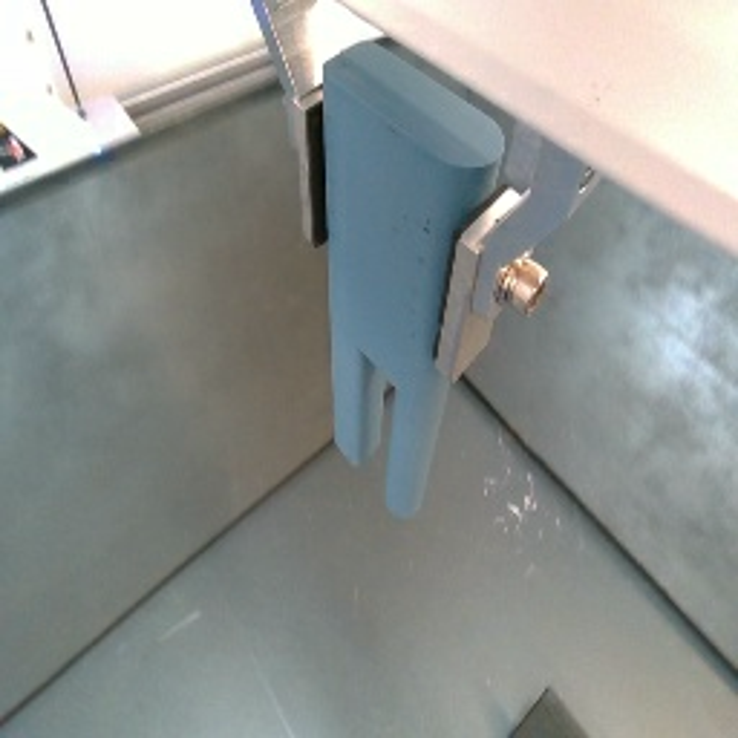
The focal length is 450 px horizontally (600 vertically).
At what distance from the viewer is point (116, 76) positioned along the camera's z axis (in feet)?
2.356

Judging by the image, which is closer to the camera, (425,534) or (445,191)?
(445,191)

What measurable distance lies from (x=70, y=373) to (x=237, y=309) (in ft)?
0.374

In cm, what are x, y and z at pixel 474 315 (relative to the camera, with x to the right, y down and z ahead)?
(3.5, -1.3, 13.9)

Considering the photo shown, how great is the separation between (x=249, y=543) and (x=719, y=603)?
0.338 m

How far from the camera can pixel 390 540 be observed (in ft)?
1.154

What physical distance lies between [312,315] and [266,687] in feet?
0.682

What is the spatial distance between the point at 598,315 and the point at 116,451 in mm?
373

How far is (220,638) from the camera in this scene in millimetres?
312

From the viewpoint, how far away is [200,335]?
0.328 metres

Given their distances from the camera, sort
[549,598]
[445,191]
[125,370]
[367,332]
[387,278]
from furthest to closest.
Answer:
[549,598]
[125,370]
[367,332]
[387,278]
[445,191]

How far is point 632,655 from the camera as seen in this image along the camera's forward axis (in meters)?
0.317

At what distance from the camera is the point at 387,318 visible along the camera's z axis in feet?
0.566

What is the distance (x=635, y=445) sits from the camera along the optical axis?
0.345 metres

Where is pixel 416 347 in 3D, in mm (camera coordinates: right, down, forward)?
(21, -7, 171)

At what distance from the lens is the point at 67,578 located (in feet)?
0.959

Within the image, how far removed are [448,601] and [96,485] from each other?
0.252 meters

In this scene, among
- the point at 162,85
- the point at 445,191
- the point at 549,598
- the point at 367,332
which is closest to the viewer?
the point at 445,191

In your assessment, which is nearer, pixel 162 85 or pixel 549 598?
pixel 549 598

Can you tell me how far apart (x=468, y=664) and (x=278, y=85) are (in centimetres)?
35.4

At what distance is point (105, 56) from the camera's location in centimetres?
69.9

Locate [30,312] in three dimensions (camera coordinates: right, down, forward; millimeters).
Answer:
(-205, -28, 278)

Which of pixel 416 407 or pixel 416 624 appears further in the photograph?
pixel 416 624
